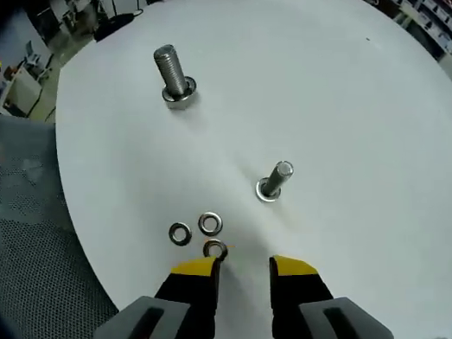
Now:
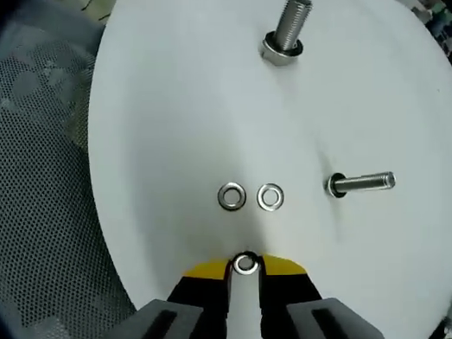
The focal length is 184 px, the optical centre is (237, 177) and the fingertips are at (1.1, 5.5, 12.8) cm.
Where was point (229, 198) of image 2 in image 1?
[178, 235]
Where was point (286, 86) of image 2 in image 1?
[194, 124]
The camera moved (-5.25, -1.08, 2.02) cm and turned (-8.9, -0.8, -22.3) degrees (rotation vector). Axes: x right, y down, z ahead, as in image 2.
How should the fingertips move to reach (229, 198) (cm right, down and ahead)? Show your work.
Match in image 1: (178, 235)
Lens distortion: too large to triangulate
Depth: about 12.5 cm
Right of the camera = (x - centre x) * depth / focal length = (229 - 237) * 12.5 / 184 = -0.5 cm
Down from the camera = (y - centre y) * depth / focal length = (198 - 177) * 12.5 / 184 = 1.4 cm
From the fingertips = (right, down, depth) - fingertips = (-0.5, 1.4, 12.5) - (1.1, 5.5, 12.8) = (-1.6, -4.1, -0.3) cm
Between the fingers? no
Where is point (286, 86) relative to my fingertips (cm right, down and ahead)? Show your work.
Match in image 1: (194, 124)
Lens distortion: too large to triangulate
Depth: about 13.7 cm
Right of the camera: about 4.1 cm
Down from the camera: about -7.6 cm
From the fingertips = (right, down, depth) - fingertips = (4.1, -7.6, 13.7) - (1.1, 5.5, 12.8) = (3.0, -13.1, 0.9) cm
Between the fingers? no
